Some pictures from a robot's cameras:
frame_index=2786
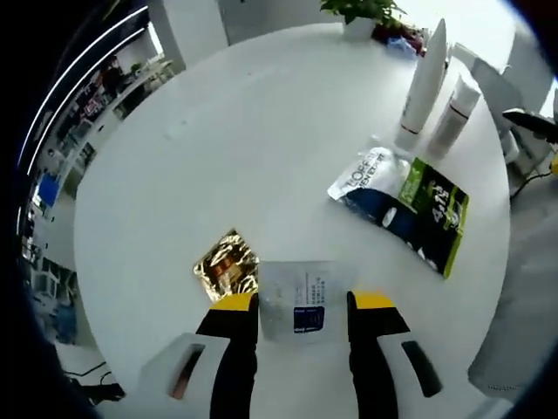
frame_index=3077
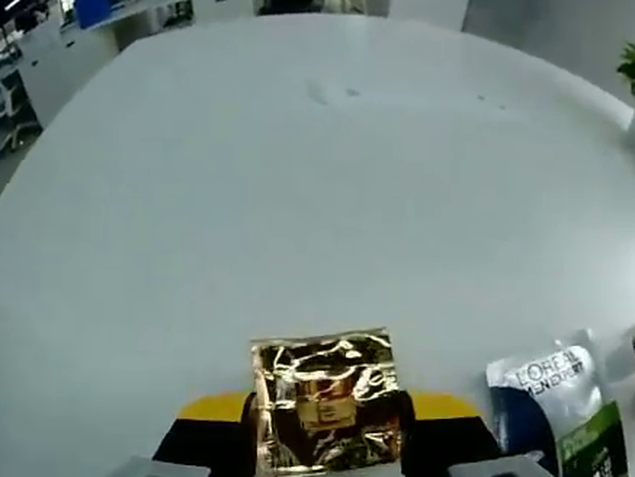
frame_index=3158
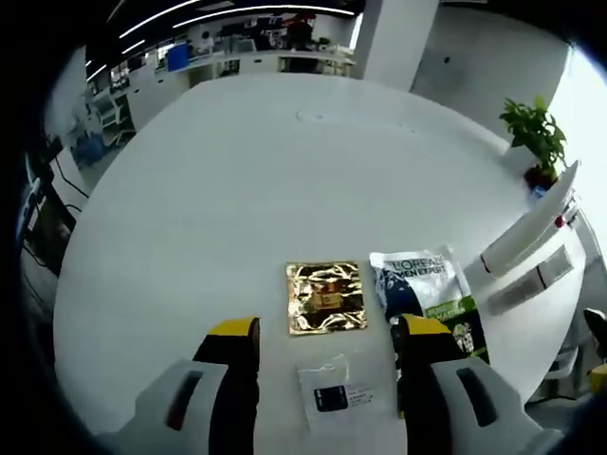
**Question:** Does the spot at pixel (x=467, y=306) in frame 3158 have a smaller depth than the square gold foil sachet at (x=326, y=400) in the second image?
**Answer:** no

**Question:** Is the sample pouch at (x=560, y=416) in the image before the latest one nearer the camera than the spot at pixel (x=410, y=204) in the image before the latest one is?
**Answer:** yes

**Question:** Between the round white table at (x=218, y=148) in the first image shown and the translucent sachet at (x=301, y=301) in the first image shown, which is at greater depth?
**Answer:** the round white table

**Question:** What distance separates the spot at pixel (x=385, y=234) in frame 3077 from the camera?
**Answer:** 8.1 inches

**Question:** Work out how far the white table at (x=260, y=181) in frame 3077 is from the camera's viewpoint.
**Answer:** 9.2 inches

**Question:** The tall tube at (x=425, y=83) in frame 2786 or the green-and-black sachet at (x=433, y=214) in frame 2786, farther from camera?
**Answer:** the green-and-black sachet

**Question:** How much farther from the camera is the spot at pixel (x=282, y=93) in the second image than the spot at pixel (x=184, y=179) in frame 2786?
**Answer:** 4.6 inches

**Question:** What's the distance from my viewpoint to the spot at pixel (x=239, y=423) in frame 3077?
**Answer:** 3.0 inches

